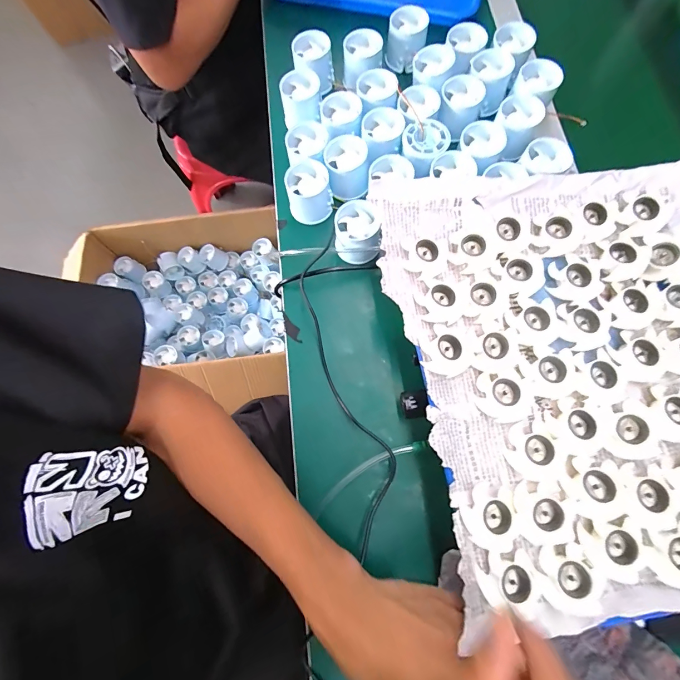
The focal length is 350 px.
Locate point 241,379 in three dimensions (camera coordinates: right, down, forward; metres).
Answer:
(-0.202, 0.080, 0.725)

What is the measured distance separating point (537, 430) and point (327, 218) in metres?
0.327

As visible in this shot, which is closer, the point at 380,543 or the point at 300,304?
the point at 380,543

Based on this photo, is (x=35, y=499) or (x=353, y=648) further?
(x=353, y=648)

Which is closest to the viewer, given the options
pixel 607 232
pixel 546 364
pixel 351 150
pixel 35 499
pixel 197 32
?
pixel 35 499

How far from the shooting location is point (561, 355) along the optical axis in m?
0.289

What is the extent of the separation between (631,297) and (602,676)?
32.5 centimetres

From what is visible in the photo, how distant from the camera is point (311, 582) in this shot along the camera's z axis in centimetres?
27.3

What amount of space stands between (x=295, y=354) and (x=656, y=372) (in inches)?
12.97

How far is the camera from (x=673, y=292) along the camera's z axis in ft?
1.003

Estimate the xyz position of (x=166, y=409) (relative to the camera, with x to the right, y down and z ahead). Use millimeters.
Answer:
(-144, 57, 294)

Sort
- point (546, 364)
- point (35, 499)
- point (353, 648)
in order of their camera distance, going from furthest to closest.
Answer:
1. point (546, 364)
2. point (353, 648)
3. point (35, 499)

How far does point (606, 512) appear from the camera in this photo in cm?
25.9

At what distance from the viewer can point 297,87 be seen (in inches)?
18.19

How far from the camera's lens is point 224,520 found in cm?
29.4

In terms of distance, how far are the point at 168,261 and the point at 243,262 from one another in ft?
0.629

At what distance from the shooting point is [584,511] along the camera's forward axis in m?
0.262

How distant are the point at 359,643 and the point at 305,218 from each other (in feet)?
1.386

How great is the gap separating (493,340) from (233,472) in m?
0.247

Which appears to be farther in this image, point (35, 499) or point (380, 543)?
point (380, 543)

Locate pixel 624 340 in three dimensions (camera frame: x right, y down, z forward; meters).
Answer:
(0.239, 0.001, 0.299)

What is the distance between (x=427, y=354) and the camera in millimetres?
299

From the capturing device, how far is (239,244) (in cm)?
92.1
